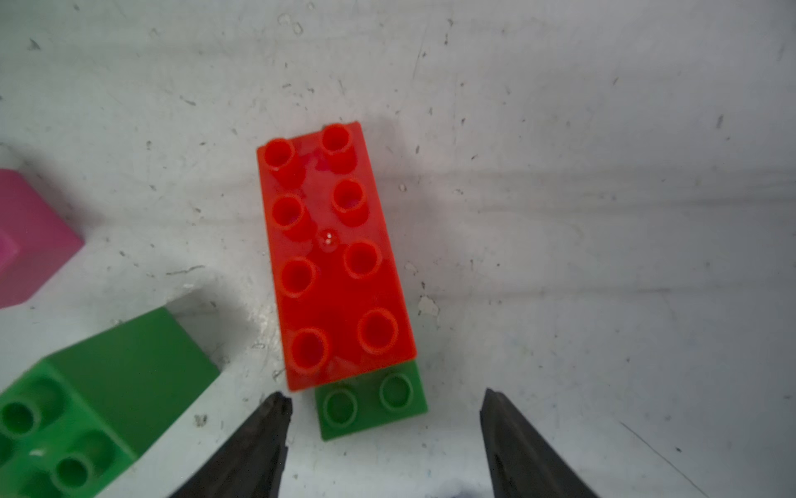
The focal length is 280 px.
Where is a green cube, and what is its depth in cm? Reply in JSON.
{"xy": [372, 408], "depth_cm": 8.0}
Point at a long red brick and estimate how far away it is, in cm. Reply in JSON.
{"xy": [336, 255], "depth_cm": 7.4}
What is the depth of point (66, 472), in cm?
6.4
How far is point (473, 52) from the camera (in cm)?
10.0
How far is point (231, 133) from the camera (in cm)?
9.8
